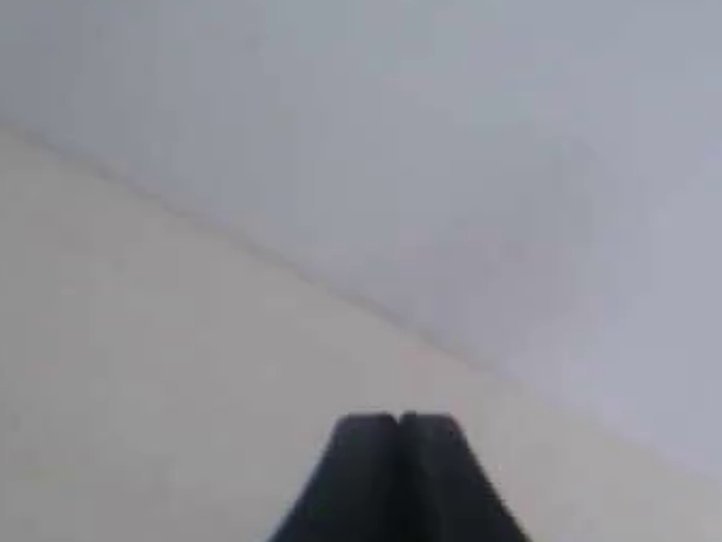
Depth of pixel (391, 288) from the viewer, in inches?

About 30.2 inches

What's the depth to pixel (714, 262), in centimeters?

About 79.8 centimeters

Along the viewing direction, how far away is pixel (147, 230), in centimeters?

About 67.1 centimeters

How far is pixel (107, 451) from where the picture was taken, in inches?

About 18.8 inches

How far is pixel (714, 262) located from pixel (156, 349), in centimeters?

About 44.9 centimeters

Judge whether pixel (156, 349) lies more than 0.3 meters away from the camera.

Yes

